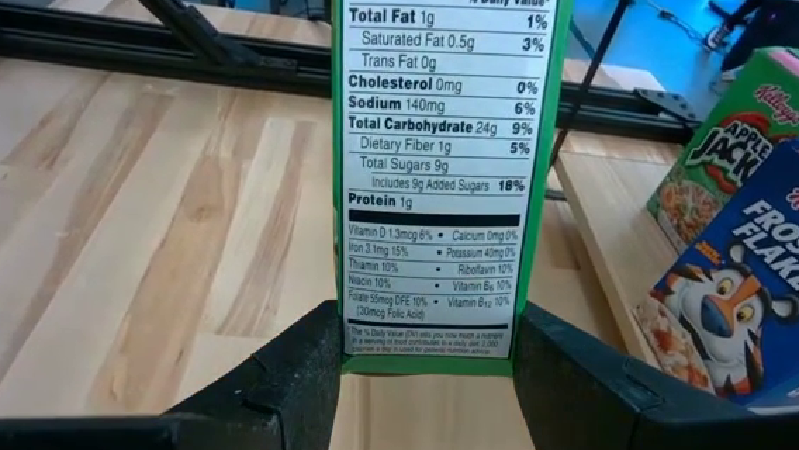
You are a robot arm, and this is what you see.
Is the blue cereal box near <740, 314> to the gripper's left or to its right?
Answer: Right.
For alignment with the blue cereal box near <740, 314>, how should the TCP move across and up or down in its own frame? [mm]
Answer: Right: 141 mm; down: 42 mm.
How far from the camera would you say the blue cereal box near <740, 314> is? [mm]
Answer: Around 197 mm.
